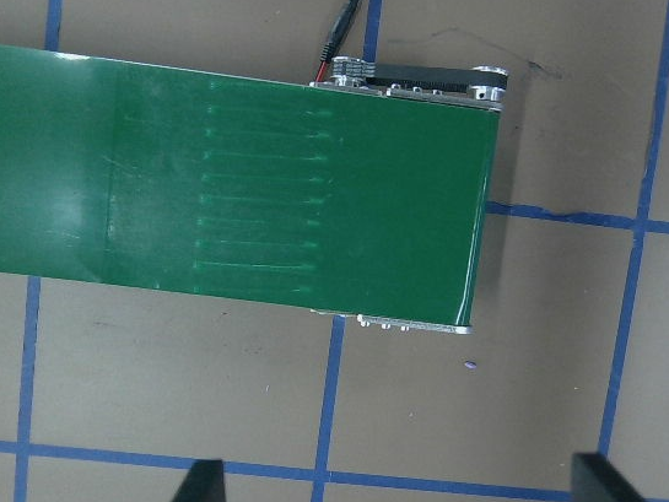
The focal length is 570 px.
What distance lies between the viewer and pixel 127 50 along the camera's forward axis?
0.443m

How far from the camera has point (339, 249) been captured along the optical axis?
15.29 inches

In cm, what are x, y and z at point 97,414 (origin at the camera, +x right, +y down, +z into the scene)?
(-19.5, 13.4, 47.2)

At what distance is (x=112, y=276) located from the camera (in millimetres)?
388

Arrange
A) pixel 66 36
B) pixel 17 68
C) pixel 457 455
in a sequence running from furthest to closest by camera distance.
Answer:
pixel 457 455 → pixel 66 36 → pixel 17 68

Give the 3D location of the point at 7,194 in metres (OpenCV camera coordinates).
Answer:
(-0.216, -0.037, 0.383)

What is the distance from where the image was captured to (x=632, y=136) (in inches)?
17.88

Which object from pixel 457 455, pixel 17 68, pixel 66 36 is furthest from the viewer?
pixel 457 455

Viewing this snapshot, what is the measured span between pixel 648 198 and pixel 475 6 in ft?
0.689

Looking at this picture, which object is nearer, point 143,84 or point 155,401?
point 143,84

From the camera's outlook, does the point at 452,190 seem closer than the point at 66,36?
Yes

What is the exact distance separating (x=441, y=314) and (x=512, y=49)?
0.726 feet

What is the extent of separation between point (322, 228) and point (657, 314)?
30.0 centimetres

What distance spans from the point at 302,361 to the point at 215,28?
27.2 cm

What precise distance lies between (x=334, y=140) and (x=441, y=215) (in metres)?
0.089

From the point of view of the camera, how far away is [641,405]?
1.563 feet

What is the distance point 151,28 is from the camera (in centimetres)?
44.2

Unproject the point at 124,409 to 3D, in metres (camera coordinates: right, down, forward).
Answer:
(-0.173, 0.130, 0.471)

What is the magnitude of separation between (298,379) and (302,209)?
0.523ft

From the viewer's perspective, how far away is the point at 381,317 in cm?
39.1

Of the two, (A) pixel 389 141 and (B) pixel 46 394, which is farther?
(B) pixel 46 394

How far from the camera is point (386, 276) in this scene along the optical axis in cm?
39.0

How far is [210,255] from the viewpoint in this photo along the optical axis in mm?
388
